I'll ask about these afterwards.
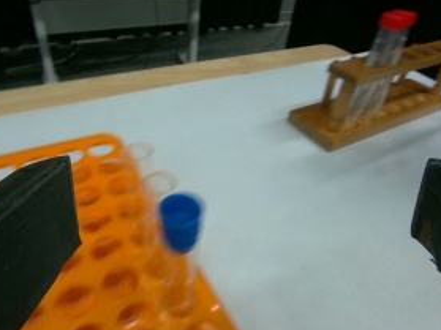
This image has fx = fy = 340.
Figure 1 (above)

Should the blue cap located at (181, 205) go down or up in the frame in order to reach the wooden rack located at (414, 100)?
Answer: up
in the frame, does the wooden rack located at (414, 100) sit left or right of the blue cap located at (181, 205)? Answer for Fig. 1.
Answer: right
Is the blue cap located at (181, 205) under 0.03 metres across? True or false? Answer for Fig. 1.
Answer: true
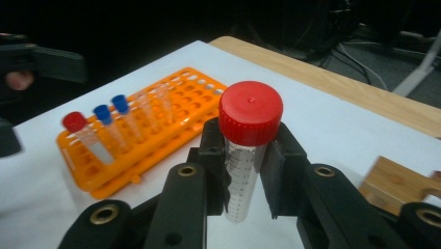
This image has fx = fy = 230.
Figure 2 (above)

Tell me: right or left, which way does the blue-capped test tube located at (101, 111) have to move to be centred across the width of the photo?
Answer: right
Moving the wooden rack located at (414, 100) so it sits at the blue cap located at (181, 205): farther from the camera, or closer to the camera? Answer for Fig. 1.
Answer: closer
